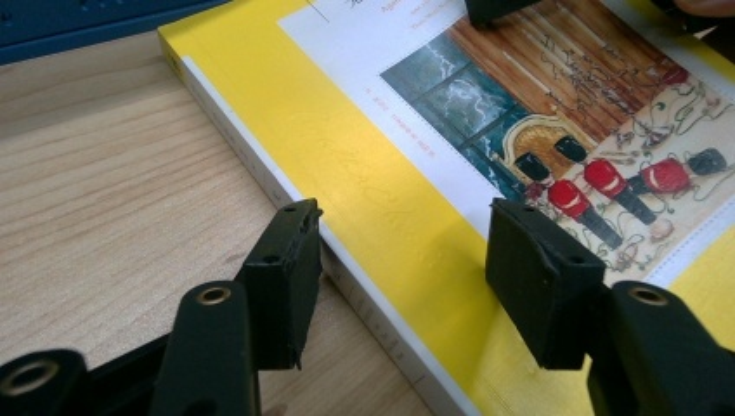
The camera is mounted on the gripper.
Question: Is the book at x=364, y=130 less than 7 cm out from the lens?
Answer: No

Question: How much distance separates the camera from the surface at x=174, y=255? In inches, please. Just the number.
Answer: 4.3

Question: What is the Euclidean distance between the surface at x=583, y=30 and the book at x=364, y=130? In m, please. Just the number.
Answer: 0.110

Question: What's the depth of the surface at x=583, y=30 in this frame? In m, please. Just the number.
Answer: 0.160

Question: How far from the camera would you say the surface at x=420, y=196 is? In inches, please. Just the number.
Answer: 4.7

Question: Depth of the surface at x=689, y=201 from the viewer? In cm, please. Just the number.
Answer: 13.1

